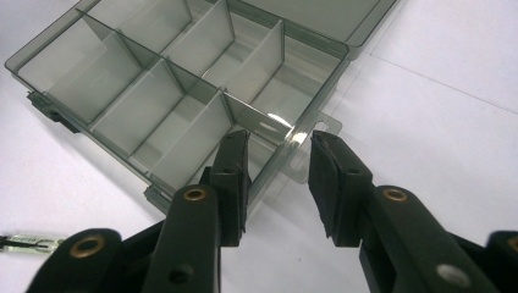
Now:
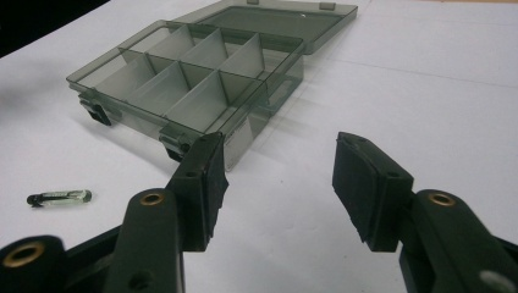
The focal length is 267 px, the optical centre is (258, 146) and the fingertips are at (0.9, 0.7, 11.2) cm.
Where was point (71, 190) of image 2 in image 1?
[41, 237]
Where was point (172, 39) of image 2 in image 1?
[156, 5]
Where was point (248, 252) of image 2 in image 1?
out of view
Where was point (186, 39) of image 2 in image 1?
[177, 4]
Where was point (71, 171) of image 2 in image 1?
[37, 198]
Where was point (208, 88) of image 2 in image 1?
[209, 113]
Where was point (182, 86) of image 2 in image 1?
[174, 92]
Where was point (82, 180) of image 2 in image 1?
[52, 214]
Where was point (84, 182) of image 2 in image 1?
[56, 219]
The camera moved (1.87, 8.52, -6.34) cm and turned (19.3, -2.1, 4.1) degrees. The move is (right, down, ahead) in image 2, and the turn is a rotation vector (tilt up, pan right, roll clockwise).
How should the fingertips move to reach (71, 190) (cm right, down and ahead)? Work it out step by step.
Same point in image 1: (41, 237)
Lens distortion: small
Corrected for the turn = (41, 237) rotated by (-19.3, 2.1, -4.1) degrees = (25, 370)
Shift in y = 370 - 190 = 180 px
Pixels from centre = 370 - 146 = 224 px
Depth = (focal length · move down - pixels from centre · move ahead) / shift = (267 · 8.52 - 224 · (-6.34)) / 180 = (2274.84 - (-1420.16)) / 180 = 3695 / 180 = 20.5 cm
Right of the camera ≈ -14.5 cm
Down from the camera ≈ 3.5 cm
From the fingertips = (right, down, depth) - fingertips = (-14.5, 3.5, 20.5) - (0.9, 0.7, 11.2) = (-15.4, 2.8, 9.3) cm
Between the fingers? no
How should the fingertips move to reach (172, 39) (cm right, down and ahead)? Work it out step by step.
Same point in image 1: (156, 5)
Lens distortion: small
Corrected for the turn = (156, 5) rotated by (-19.3, 2.1, -4.1) degrees = (171, 113)
Shift in y = 113 - 39 = 74 px
Pixels from centre = 113 - 146 = -33 px
Depth = (focal length · move down - pixels from centre · move ahead) / shift = (267 · 8.52 - (-33) · (-6.34)) / 74 = (2274.84 - 209.22) / 74 = 2065.62 / 74 = 27.9 cm
Right of the camera = (x - centre x) · depth / focal length = (172 - 258) · 27.9 / 267 = -9.0 cm
Down from the camera = (y - centre y) · depth / focal length = (39 - 146) · 27.9 / 267 = -11.2 cm
From the fingertips = (right, down, depth) - fingertips = (-9.0, -11.2, 27.9) - (0.9, 0.7, 11.2) = (-9.9, -11.9, 16.7) cm
Between the fingers? no
